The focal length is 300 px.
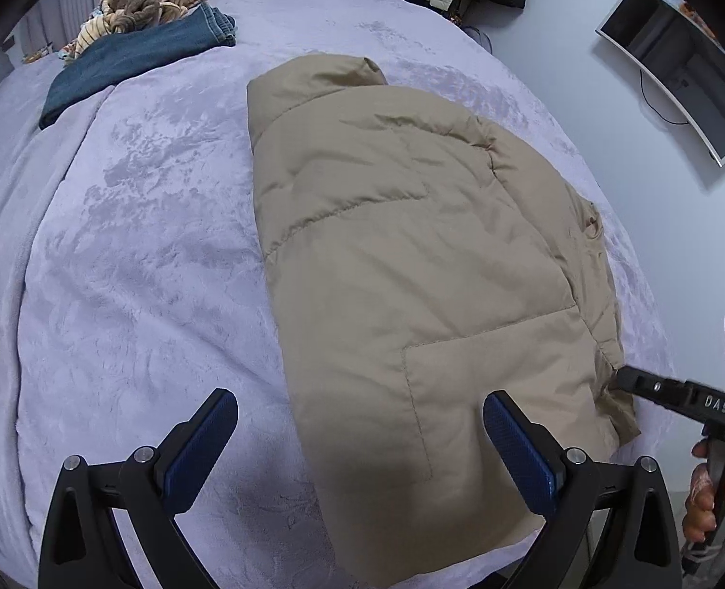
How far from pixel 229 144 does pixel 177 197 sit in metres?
0.08

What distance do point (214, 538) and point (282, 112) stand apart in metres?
0.31

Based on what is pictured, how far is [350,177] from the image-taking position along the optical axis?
153 millimetres

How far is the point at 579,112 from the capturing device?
0.67 meters

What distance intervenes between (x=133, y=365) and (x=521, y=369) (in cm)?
24.7

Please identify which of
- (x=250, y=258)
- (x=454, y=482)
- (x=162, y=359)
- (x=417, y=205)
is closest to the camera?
(x=454, y=482)

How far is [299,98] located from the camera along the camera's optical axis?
0.18 metres

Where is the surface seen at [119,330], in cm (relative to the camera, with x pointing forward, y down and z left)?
(17.4, 2.6, 19.0)

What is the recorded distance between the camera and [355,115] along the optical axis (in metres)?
0.17

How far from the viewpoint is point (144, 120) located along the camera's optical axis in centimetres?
26.5

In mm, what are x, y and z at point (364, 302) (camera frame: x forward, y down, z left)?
(126, 3, -1)

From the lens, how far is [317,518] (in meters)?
0.16

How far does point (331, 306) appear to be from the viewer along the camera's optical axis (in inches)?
5.08

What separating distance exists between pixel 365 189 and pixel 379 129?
2.19 inches

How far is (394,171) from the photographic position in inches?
6.14

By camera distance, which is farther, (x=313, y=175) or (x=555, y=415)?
(x=313, y=175)

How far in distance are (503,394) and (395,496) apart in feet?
0.18

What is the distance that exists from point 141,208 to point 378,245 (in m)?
0.24

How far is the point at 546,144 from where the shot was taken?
404 millimetres

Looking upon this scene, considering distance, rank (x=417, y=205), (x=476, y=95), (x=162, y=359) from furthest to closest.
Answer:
(x=476, y=95), (x=162, y=359), (x=417, y=205)

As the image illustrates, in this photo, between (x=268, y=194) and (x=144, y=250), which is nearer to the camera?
(x=268, y=194)

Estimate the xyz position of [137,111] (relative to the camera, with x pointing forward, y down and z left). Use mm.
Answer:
(271, -267, 319)

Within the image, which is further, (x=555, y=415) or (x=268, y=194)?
(x=268, y=194)
